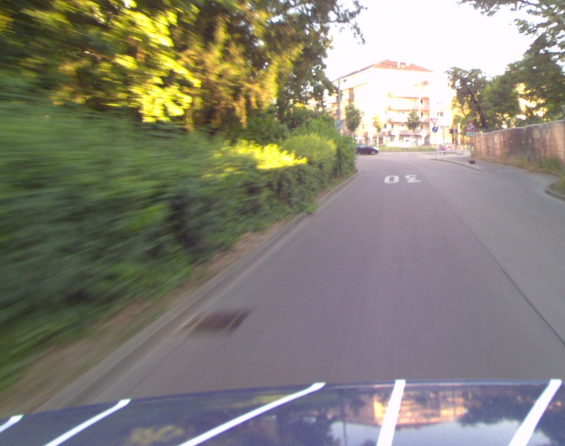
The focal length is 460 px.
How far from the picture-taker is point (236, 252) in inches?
285

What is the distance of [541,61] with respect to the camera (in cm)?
1673

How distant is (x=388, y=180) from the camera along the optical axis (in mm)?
19039

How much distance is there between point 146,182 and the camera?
5240 mm

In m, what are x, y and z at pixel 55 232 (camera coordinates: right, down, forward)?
(-1.52, 0.02, 3.84)

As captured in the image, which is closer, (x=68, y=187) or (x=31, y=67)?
(x=68, y=187)

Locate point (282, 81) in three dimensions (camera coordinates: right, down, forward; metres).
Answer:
(0.05, -3.26, 10.57)

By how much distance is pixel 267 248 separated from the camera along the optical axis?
7.39 metres

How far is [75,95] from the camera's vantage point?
36.2 ft

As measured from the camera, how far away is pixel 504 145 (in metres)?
27.4

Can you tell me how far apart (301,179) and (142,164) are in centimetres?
554

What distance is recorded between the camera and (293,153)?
12.5 m

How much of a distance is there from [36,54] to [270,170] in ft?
13.2

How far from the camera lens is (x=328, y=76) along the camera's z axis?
30.3m

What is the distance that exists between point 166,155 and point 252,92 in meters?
4.71

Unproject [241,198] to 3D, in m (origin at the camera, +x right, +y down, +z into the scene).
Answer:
(-0.54, -0.41, 7.50)

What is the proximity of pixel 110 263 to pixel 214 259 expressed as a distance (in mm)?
1723

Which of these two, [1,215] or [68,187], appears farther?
[68,187]

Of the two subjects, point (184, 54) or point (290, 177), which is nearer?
point (290, 177)

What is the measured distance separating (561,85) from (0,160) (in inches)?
779

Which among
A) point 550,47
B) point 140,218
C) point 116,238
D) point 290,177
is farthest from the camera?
point 550,47

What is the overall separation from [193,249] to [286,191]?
391 centimetres

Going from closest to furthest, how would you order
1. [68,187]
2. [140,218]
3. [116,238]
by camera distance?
[68,187]
[116,238]
[140,218]
